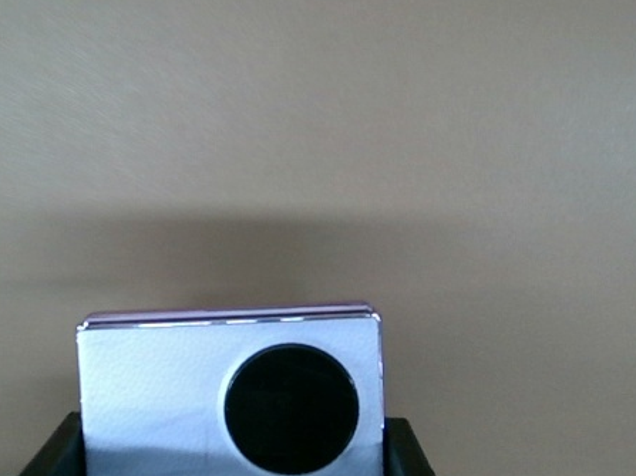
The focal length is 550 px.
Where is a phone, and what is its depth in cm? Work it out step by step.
Pixel: (232, 422)
Endpoints: (84, 442), (381, 430)
Size in pixels = √((381 − 84)² + (442 − 430)²) = 297 px
Physical size ≈ 7.1 cm
Depth = focal length × physical size / size in pixels = 550 × 7.1 / 297 = 13.1 cm
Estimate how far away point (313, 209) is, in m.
0.236
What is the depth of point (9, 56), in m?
0.209
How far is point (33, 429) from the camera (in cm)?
22.5
